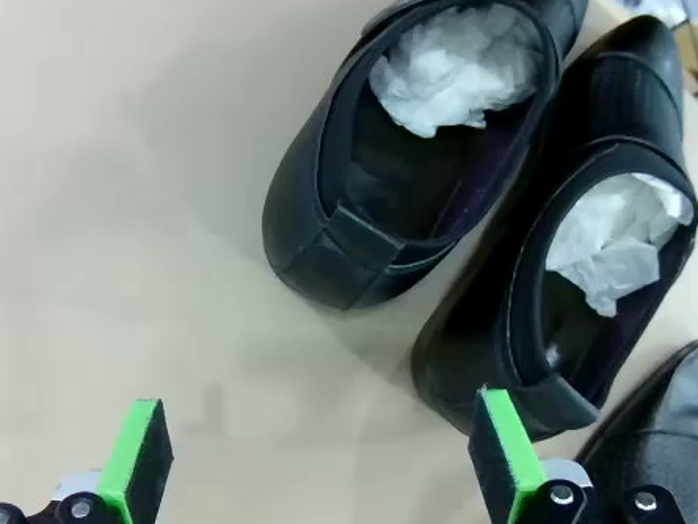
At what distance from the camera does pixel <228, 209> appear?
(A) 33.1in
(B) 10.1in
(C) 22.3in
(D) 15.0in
(B)
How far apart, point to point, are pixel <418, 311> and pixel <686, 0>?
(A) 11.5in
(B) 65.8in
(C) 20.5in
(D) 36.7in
(B)
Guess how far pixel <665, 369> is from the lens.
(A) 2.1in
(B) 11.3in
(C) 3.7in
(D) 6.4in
(B)
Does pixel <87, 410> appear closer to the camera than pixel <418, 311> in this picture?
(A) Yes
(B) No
(A)
